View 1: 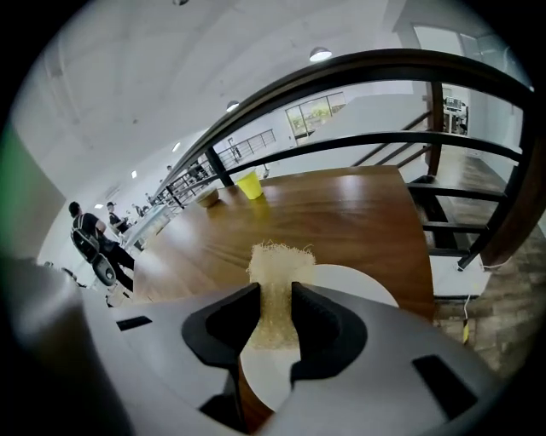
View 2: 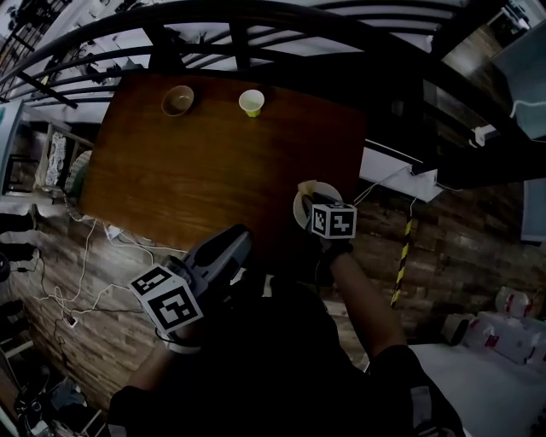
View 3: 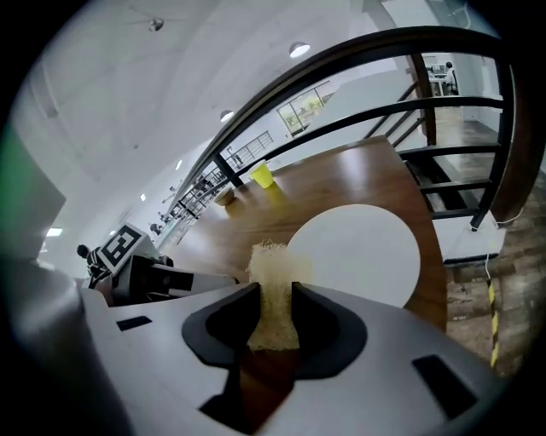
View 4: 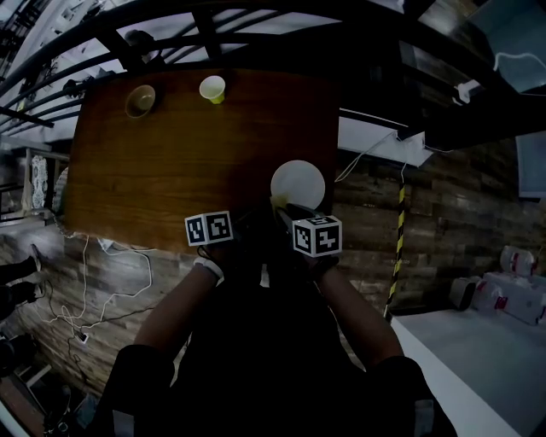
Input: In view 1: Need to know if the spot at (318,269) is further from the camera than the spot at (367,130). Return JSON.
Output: {"result": false}
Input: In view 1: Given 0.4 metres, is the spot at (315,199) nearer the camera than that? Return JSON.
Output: {"result": true}
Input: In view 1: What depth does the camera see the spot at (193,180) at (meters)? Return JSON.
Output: {"result_m": 4.42}
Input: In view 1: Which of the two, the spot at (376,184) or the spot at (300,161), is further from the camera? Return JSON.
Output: {"result": "spot at (300,161)"}
